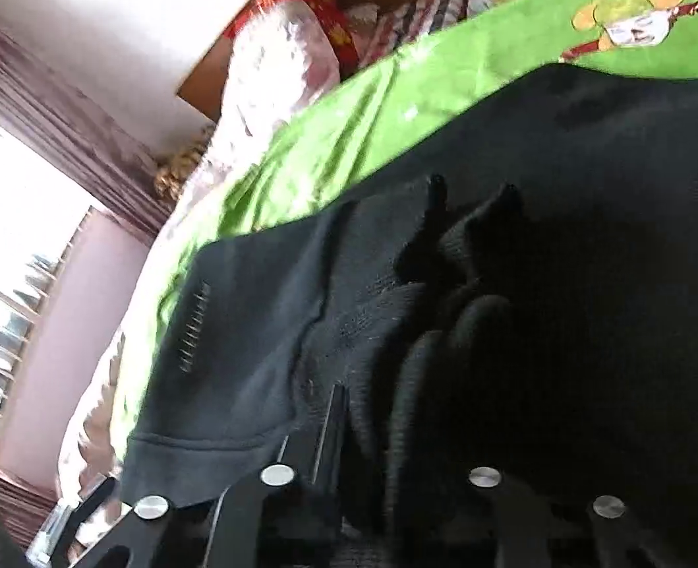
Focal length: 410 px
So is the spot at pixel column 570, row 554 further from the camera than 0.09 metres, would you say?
no
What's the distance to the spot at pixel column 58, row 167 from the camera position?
1.810 metres
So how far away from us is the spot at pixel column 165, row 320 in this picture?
0.507 metres
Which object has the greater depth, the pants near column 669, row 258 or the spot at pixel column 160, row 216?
the spot at pixel column 160, row 216
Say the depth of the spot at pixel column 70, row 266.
1.977 metres
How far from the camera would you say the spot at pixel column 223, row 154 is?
1.542 metres
